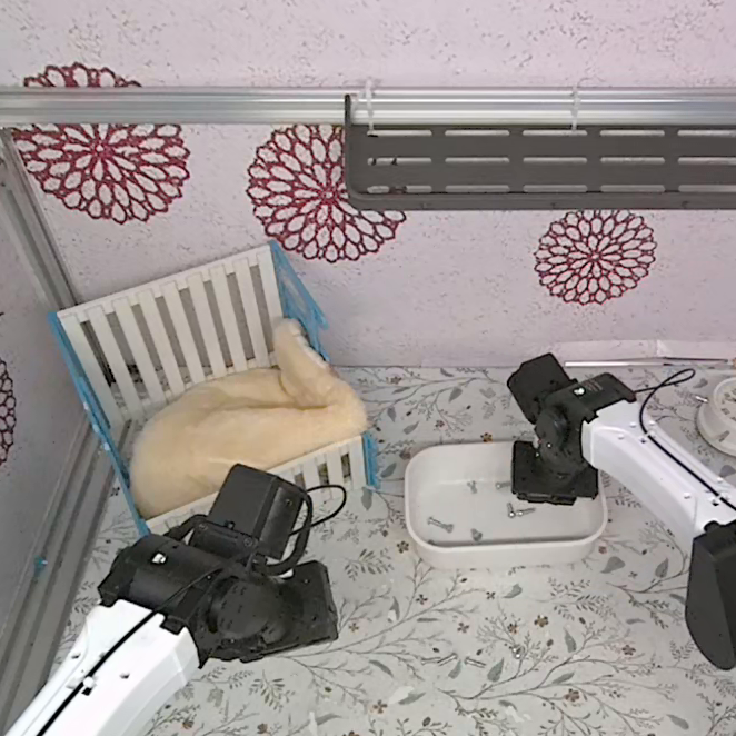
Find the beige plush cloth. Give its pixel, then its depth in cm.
(195, 435), 103.6 cm
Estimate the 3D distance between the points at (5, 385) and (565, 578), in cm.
73.8
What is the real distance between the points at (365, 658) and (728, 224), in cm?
74.1
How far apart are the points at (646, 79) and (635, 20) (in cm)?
7.3
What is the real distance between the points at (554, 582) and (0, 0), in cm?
88.6
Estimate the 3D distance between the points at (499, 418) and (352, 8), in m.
0.549
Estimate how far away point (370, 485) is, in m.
1.095
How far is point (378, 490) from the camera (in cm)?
110.1
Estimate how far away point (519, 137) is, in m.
0.954
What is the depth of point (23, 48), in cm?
91.0
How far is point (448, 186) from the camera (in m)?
0.950
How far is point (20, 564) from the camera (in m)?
1.080
